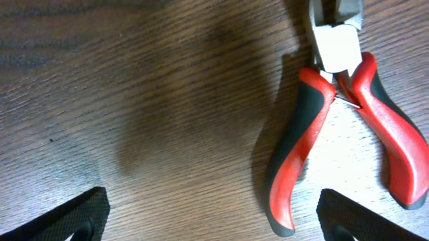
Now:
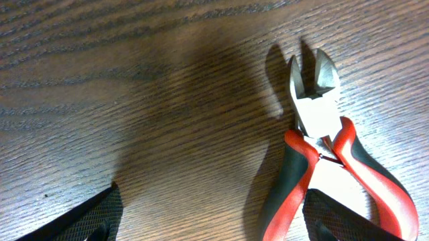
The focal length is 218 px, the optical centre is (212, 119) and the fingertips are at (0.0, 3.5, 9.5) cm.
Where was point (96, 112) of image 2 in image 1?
[101, 47]
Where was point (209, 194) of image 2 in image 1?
[217, 141]
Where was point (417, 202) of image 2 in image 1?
out of view
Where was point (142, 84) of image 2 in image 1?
[149, 13]
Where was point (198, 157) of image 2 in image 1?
[206, 99]
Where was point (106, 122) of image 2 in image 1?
[111, 58]
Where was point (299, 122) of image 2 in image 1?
[316, 57]
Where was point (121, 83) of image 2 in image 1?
[127, 12]
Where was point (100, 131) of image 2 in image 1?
[105, 69]
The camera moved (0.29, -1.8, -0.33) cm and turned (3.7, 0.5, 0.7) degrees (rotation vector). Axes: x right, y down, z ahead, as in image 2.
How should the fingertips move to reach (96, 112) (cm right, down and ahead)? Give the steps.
Same point in image 1: (101, 47)
Lens distortion: small
With the camera's turn undone = (101, 47) rotated by (-3.7, -0.5, -0.7) degrees = (100, 63)
Disparity in y = 63 - 112 = -49 px
Pixels from centre = 63 - 119 = -56 px
Depth = (focal length * move down - pixels from centre * move ahead) / disparity = (218 * (-1.8) - (-56) * (-0.33)) / (-49) = (-392.4 - 18.48) / (-49) = -410.88 / (-49) = 8.4 cm
Right of the camera = (x - centre x) * depth / focal length = (96 - 212) * 8.4 / 218 = -4.5 cm
Down from the camera = (y - centre y) * depth / focal length = (112 - 119) * 8.4 / 218 = -0.3 cm
From the fingertips = (right, down, depth) - fingertips = (-4.5, -0.3, 8.4) - (0.0, 3.5, 9.5) = (-4.5, -3.8, -1.1) cm
Between the fingers? no
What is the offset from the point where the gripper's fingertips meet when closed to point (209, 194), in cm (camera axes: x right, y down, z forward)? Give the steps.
Same point in image 1: (217, 141)
Lens distortion: small
With the camera's turn undone = (217, 141) rotated by (-3.7, -0.5, -0.7) degrees = (215, 155)
Disparity in y = 155 - 194 = -39 px
Pixels from centre = 155 - 119 = 36 px
Depth = (focal length * move down - pixels from centre * move ahead) / disparity = (218 * (-1.8) - 36 * (-0.33)) / (-39) = (-392.4 - (-11.88)) / (-39) = -380.52 / (-39) = 9.8 cm
Right of the camera = (x - centre x) * depth / focal length = (209 - 212) * 9.8 / 218 = -0.1 cm
Down from the camera = (y - centre y) * depth / focal length = (194 - 119) * 9.8 / 218 = 3.4 cm
From the fingertips = (right, down, depth) - fingertips = (-0.1, 3.4, 9.8) - (0.0, 3.5, 9.5) = (-0.1, -0.1, 0.3) cm
Between the fingers? yes
